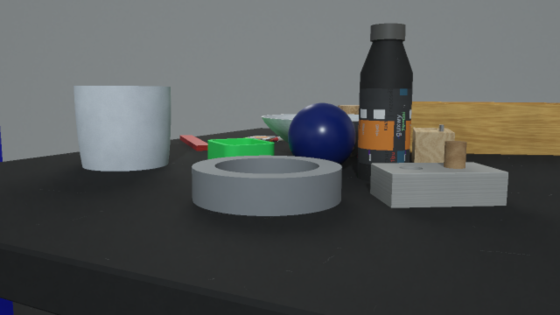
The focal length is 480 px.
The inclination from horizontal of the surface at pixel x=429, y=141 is 90°.
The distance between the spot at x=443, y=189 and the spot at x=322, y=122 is 5.8 in.
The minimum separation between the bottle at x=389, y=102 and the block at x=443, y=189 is 1.6 in.
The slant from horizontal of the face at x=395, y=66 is 69°.
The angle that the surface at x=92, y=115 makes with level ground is 88°.
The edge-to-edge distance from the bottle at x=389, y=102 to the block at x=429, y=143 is 2.1 in.
